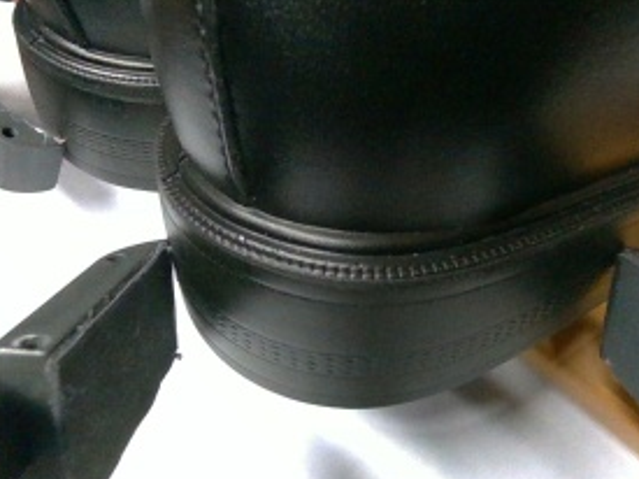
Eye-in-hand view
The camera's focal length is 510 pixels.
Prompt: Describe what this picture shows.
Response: A close-up of a black leather-like shoe with a thick stitched sole on a white surface, with part of a similar shoe behind it and dark gripper fingers at the edges.

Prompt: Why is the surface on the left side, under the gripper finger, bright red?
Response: That surface isn't red; it is white.

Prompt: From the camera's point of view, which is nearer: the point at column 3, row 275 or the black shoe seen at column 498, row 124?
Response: black shoe seen at column 498, row 124

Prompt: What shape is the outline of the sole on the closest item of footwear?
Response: The sole has a rounded, curved outline.

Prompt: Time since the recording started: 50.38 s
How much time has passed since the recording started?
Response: 50.38 s have passed since the recording started.

